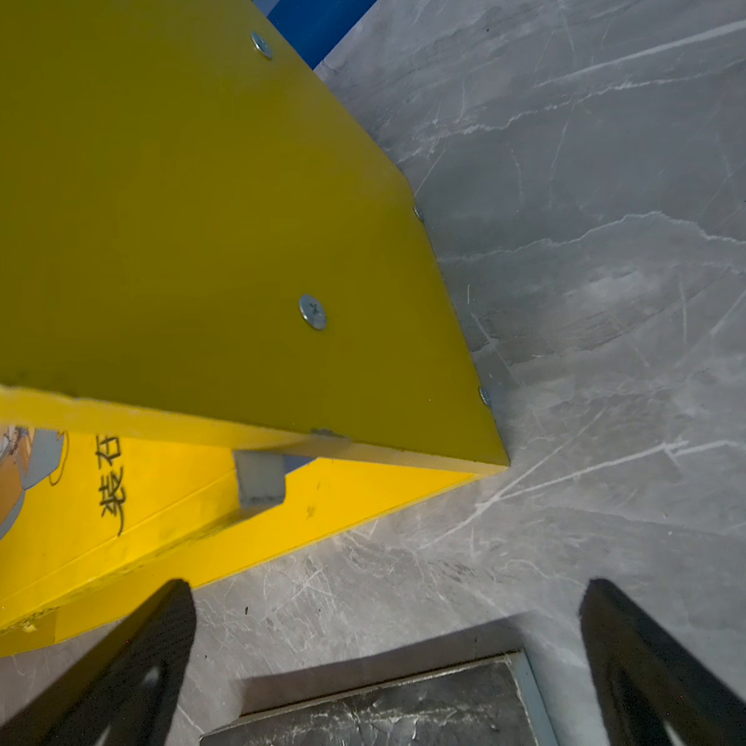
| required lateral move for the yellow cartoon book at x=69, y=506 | Left |
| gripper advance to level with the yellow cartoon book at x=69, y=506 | 42 millimetres |
